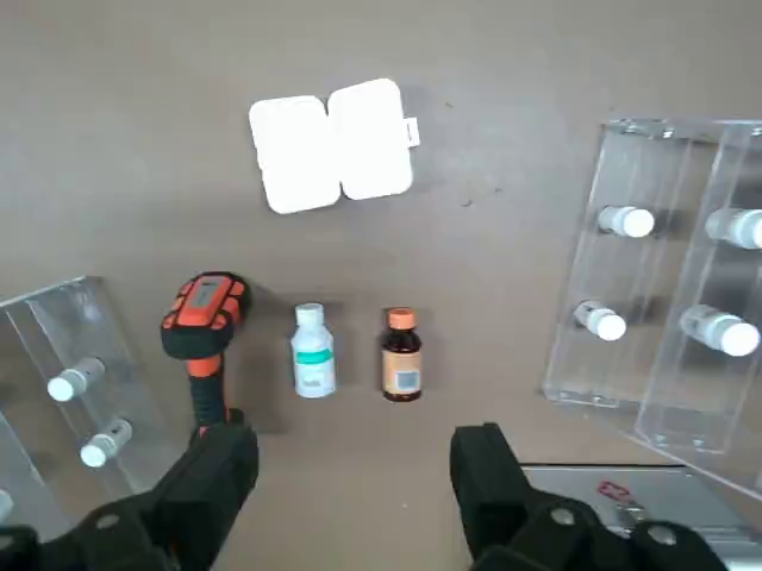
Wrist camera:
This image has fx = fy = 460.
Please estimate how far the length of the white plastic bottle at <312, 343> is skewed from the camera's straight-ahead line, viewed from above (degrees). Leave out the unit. 7
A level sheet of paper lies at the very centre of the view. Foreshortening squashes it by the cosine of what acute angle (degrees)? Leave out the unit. 14
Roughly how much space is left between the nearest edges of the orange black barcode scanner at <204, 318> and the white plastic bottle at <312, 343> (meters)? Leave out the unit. 0.051
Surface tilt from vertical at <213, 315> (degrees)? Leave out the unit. 16
